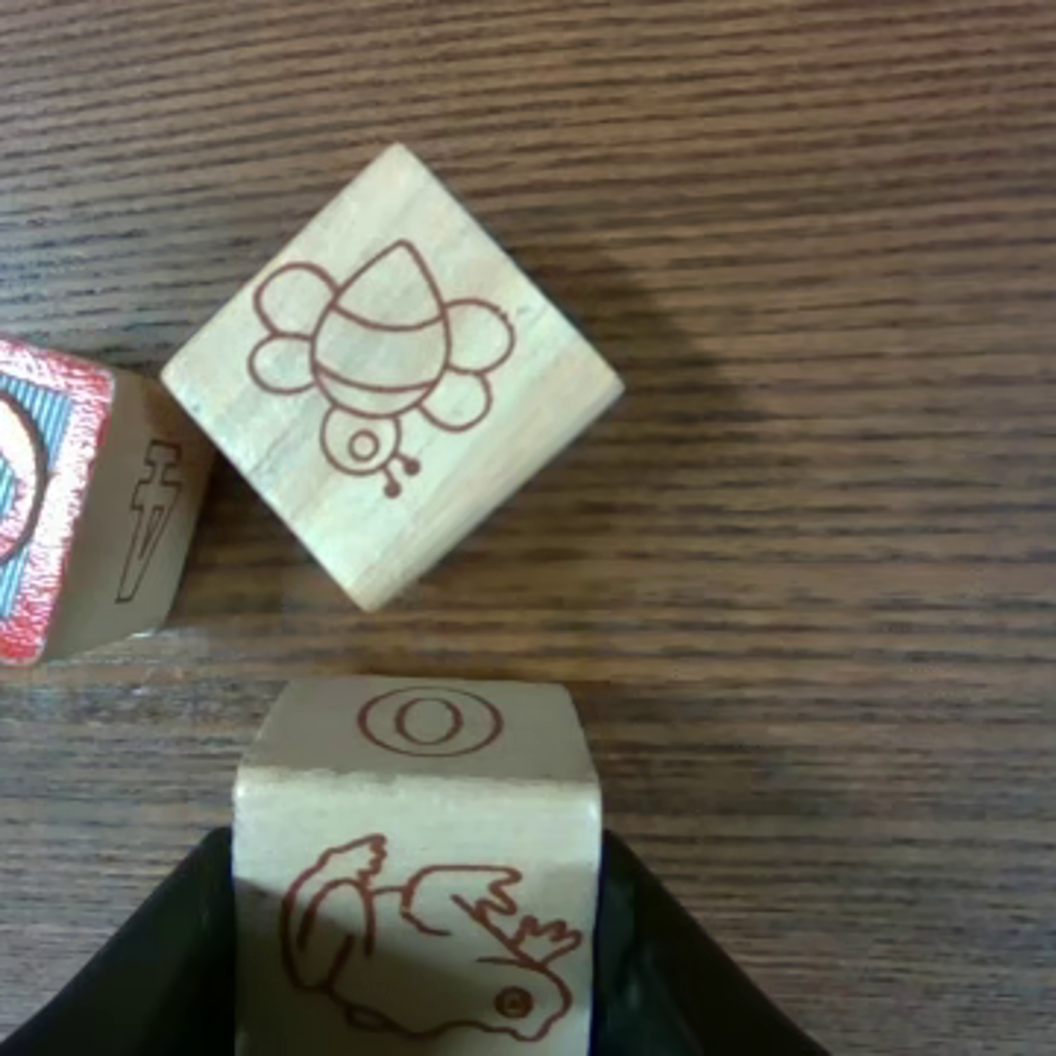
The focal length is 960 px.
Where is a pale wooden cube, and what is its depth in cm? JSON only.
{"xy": [418, 781], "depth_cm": 8.1}
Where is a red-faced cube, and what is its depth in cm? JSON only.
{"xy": [1, 479], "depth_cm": 9.0}
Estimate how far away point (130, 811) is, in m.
0.121
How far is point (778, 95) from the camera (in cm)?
10.7
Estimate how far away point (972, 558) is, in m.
0.105
